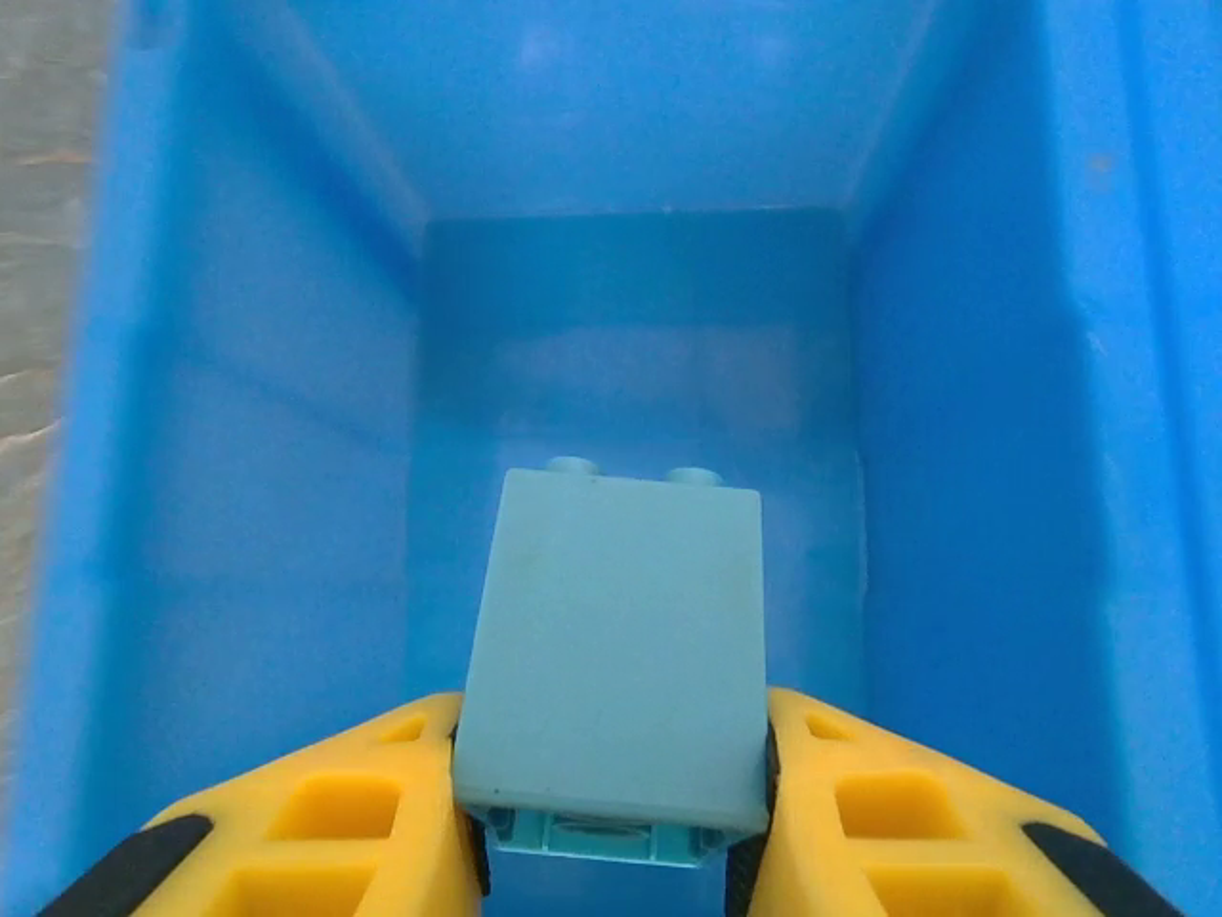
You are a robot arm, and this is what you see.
* **the teal brick width, estimated (inches):** 1.2
* **camera-to-teal brick distance (inches):** 3.2
* **camera-to-bin distance (inches):** 5.5
